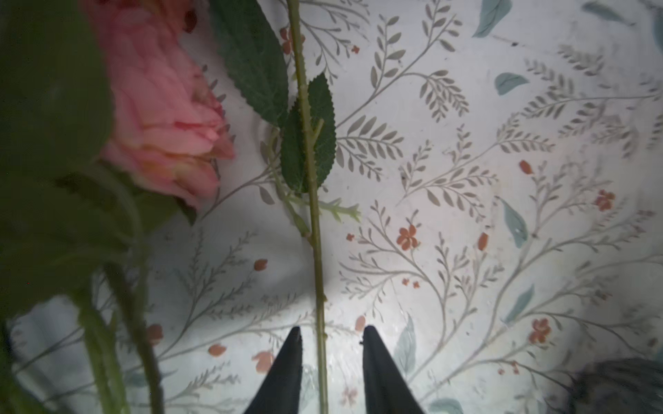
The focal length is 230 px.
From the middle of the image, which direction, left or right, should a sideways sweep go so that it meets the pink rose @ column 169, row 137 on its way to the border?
left
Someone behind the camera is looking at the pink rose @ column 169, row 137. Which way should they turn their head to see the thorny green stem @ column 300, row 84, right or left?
right
